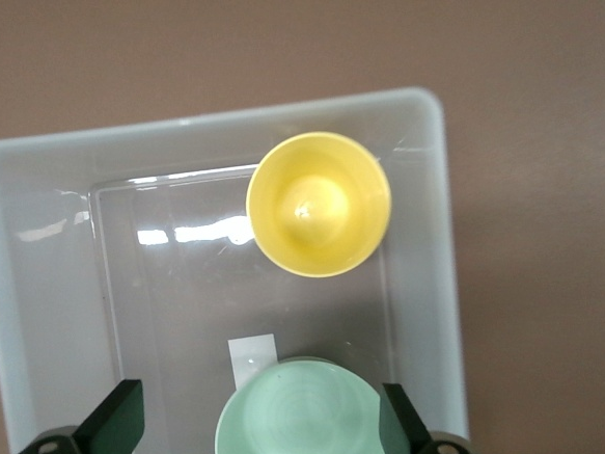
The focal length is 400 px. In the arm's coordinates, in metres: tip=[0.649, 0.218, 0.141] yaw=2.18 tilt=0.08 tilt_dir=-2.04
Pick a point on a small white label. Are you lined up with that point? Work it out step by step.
Small white label: at (251, 353)
Where the gripper would land: (282, 332)
Error right in the picture ~ -0.024 m
Error up in the picture ~ -0.016 m
Picture right, in the arm's axes = (cos(yaw), sin(yaw)) = (cos(2.18), sin(2.18)) = (-0.572, 0.820)
Picture up, in the arm's axes = (-sin(yaw), cos(yaw)) = (-0.820, -0.572)
Move = error right * picture right + error up * picture up = -0.024 * (-0.572, 0.820) + (-0.016) * (-0.820, -0.572) = (0.027, -0.011) m
Target = tip + move = (0.649, 0.218) + (0.027, -0.011) = (0.676, 0.207) m
Distance to move = sqrt(0.027**2 + (-0.011)**2) = 0.029 m
Lined up (within 0.02 m)? 0.029 >= 0.02, so no
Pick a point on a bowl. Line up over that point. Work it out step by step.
Bowl: at (319, 197)
Where the gripper would land: (282, 332)
Error right in the picture ~ 0.029 m
Error up in the picture ~ 0.101 m
Picture right, in the arm's axes = (cos(yaw), sin(yaw)) = (cos(2.18), sin(2.18)) = (-0.572, 0.820)
Picture up, in the arm's axes = (-sin(yaw), cos(yaw)) = (-0.820, -0.572)
Move = error right * picture right + error up * picture up = 0.029 * (-0.572, 0.820) + 0.101 * (-0.820, -0.572) = (-0.099, -0.034) m
Target = tip + move = (0.649, 0.218) + (-0.099, -0.034) = (0.550, 0.184) m
Distance to move = sqrt((-0.099)**2 + (-0.034)**2) = 0.105 m
Already lined up (within 0.02 m)? 0.105 >= 0.02, so no
